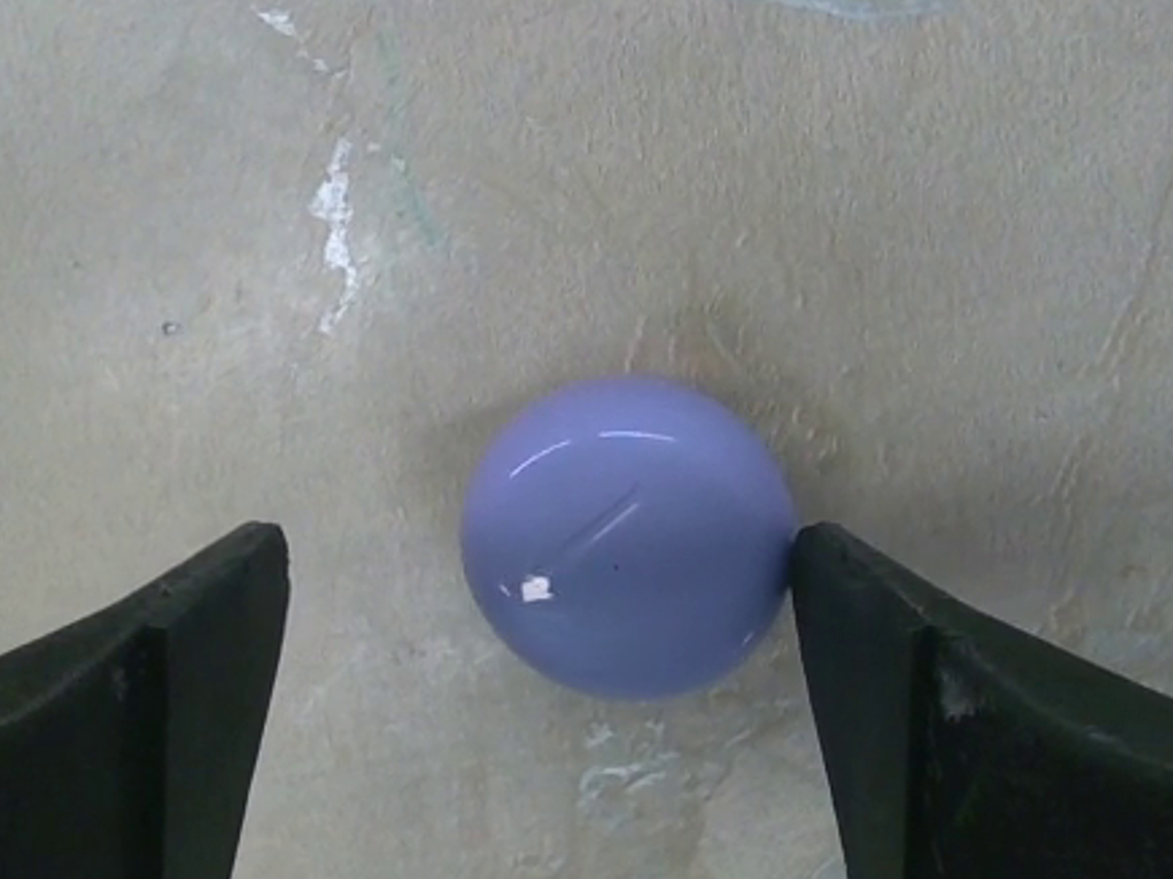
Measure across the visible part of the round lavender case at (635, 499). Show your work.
Real size ≈ 4.7 cm
Edges: (588, 690), (665, 382)
Apparent size = √((665 - 588)² + (690 - 382)²) = 317 px
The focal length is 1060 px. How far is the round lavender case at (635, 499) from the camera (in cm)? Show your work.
Depth = focal length · real size / apparent size = 1060 · 4.7 / 317 = 15.7 cm
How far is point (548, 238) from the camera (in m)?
0.160
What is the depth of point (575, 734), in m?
0.181
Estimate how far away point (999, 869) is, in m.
0.082
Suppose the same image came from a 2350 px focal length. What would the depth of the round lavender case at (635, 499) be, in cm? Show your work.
Depth = focal length · real size / apparent size = 2350 · 4.7 / 317 = 34.8 cm
